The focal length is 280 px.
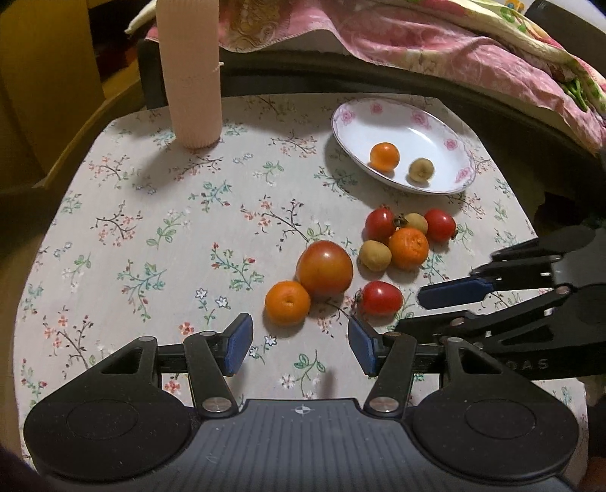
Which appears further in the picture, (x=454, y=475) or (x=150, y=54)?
(x=150, y=54)

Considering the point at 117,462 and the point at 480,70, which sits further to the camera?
the point at 480,70

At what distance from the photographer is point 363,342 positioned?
0.375 ft

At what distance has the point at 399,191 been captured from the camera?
28.8 cm

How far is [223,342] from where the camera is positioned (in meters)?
0.100

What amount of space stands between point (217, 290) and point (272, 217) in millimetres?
82

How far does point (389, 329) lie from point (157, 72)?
0.371 m

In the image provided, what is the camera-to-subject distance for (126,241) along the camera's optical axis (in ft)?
0.716

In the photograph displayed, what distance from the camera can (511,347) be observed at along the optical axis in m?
0.094

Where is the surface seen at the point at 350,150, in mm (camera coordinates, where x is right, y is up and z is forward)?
(52, 115, 291)

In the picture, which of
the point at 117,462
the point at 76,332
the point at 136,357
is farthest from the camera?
the point at 76,332

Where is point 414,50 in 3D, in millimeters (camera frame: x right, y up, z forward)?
(142, 259, 268)

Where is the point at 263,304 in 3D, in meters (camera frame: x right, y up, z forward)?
(-0.030, -0.037, 0.208)

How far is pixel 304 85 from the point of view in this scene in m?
0.317

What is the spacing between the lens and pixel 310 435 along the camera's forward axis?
0.048 metres

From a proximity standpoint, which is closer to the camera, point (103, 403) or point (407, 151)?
point (103, 403)

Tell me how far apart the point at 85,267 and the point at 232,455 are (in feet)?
0.784

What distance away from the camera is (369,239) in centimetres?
25.1

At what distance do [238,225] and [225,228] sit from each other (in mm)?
12

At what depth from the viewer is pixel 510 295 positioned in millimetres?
233

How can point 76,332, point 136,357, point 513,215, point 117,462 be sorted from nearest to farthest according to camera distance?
point 117,462 < point 136,357 < point 76,332 < point 513,215

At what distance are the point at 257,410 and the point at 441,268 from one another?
234 mm

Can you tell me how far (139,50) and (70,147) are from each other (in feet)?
1.456
